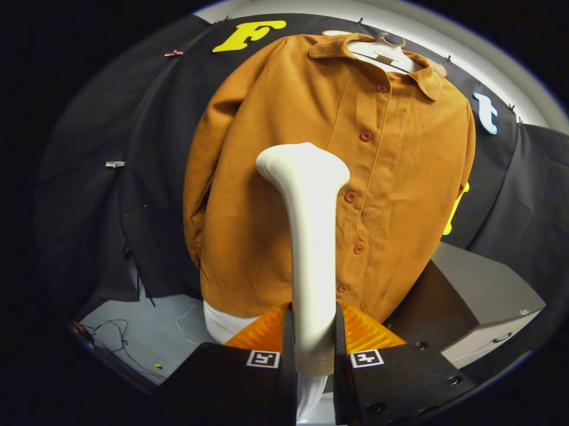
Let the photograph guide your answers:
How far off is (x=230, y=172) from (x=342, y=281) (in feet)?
0.76

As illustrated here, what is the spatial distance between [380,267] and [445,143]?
0.24 metres

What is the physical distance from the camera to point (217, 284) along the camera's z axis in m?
0.27

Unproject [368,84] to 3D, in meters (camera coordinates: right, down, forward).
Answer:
(0.104, -0.209, 0.192)

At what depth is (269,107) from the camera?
0.708 ft

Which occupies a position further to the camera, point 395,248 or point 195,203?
point 195,203

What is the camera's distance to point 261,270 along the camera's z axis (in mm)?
264

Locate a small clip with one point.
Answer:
(115, 164)

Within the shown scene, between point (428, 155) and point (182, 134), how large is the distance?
0.75 meters

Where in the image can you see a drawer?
(484, 307)

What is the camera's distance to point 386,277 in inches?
9.71

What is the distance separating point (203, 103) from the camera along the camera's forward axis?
558 mm

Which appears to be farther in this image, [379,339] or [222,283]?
[222,283]

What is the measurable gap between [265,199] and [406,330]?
318mm

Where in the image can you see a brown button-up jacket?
(265, 177)

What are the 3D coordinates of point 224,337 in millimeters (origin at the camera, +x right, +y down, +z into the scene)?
(-132, 274, 293)

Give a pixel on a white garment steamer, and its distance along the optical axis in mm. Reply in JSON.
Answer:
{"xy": [308, 236], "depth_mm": 126}

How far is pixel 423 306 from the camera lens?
19.7 cm

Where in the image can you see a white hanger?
(385, 54)

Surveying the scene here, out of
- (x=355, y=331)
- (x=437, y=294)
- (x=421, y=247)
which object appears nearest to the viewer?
(x=355, y=331)

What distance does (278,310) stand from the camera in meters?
0.12

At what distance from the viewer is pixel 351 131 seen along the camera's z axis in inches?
8.59
